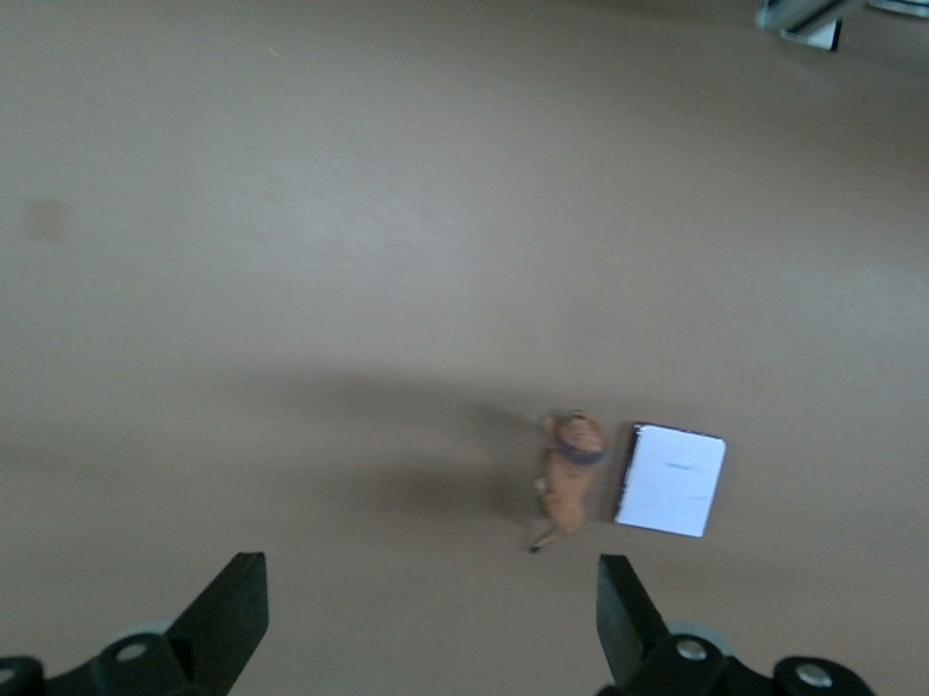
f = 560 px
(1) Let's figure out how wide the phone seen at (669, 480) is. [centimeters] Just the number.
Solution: 8.3
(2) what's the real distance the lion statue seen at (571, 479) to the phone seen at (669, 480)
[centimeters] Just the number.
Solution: 10.4
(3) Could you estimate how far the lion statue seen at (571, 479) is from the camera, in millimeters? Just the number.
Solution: 411
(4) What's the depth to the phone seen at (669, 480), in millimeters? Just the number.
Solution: 460
